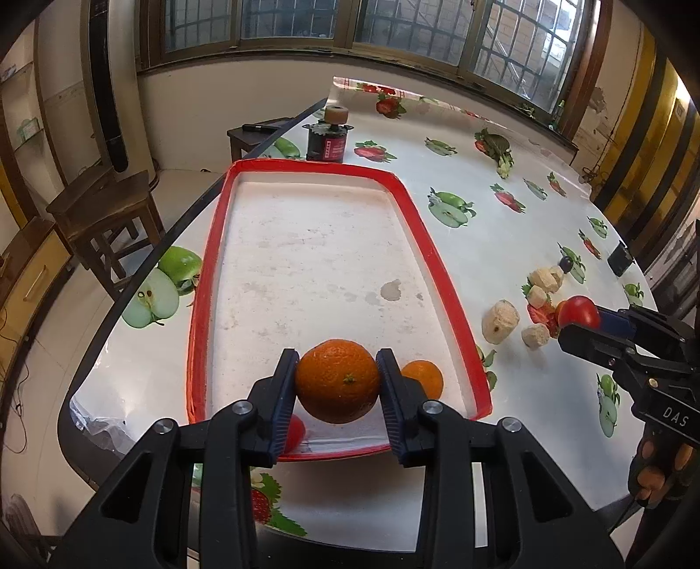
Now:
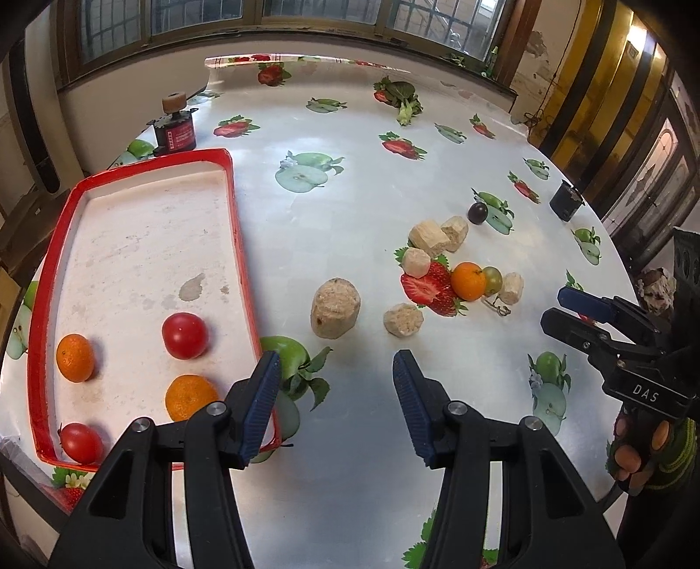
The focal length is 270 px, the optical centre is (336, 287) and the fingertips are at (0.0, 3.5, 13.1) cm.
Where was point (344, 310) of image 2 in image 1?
[513, 323]
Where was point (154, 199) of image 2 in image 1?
[325, 201]
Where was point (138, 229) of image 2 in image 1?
[320, 225]
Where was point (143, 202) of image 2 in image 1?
[313, 200]
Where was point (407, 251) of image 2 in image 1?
[533, 287]
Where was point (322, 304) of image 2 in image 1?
[501, 316]
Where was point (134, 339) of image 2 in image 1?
[341, 327]
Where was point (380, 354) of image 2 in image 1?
[522, 358]
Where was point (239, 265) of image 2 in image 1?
[438, 278]
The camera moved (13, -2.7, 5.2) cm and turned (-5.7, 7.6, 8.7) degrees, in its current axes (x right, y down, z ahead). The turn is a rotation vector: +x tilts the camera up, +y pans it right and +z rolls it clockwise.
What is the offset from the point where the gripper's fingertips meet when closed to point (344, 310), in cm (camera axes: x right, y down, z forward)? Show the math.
Match in image 1: (513, 323)
Lens distortion: too large to triangulate
Depth by eye ≈ 17.8 cm
Right of the camera = (x - centre x) × depth / focal length = (344 - 336) × 17.8 / 270 = 0.5 cm
Down from the camera = (y - centre y) × depth / focal length = (310 - 287) × 17.8 / 270 = 1.5 cm
From the fingertips = (right, down, depth) - fingertips = (0.5, 1.5, 17.8) - (0.0, 3.5, 13.1) = (0.5, -2.0, 4.7) cm
Between the fingers? no
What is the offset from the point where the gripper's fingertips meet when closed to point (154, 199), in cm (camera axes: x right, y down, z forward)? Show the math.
Match in image 1: (325, 201)
Lens distortion: too large to triangulate
Depth by eye ≈ 23.2 cm
Right of the camera ≈ -19.8 cm
Down from the camera ≈ -9.5 cm
From the fingertips = (right, down, depth) - fingertips = (-19.8, -9.5, 23.2) - (0.0, 3.5, 13.1) = (-19.8, -13.0, 10.1) cm
Between the fingers? no
